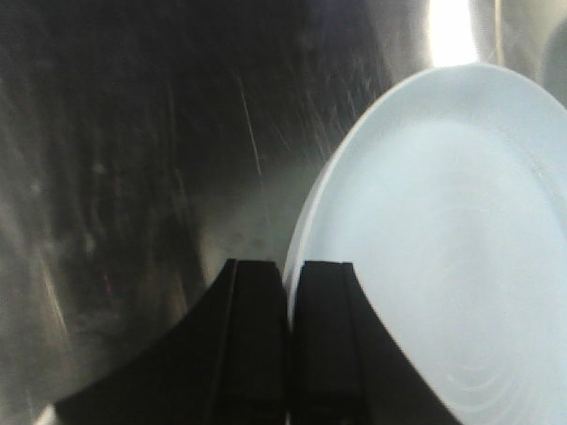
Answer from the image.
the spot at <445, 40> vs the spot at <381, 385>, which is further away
The spot at <445, 40>

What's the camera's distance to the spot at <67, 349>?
154 millimeters

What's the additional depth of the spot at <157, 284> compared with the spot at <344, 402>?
96 millimeters

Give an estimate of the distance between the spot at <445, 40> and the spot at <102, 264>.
188 millimeters

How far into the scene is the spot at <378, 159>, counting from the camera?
152 millimeters

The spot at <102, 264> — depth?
157 millimeters

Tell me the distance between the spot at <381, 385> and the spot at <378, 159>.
92 millimeters

